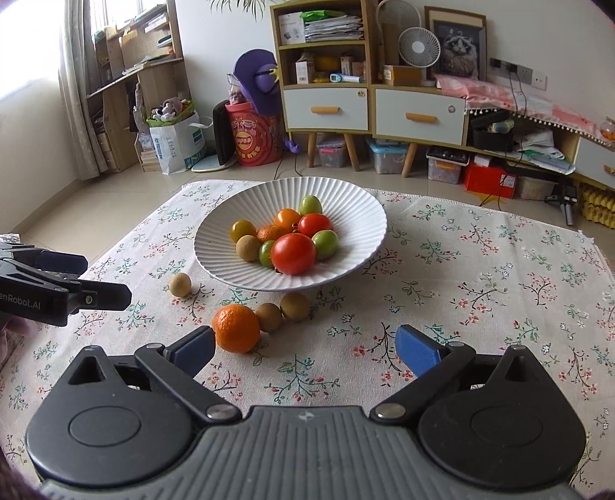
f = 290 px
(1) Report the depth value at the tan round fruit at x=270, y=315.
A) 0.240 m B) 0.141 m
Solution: A
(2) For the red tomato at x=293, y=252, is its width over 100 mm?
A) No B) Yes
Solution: A
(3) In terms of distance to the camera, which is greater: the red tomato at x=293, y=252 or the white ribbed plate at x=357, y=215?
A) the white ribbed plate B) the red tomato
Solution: A
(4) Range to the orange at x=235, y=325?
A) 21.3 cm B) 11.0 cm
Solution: A
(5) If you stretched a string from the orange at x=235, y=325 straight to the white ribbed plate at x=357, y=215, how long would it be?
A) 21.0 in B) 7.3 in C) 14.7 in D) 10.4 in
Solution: B
